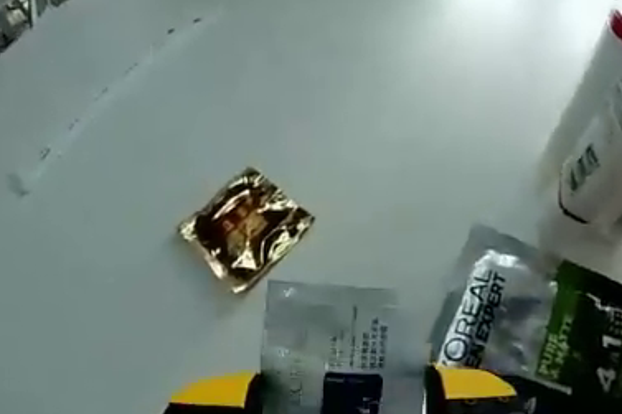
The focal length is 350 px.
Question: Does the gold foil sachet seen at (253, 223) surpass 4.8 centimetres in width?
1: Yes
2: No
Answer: 1

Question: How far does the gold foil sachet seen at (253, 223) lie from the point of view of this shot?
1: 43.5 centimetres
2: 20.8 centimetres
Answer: 2

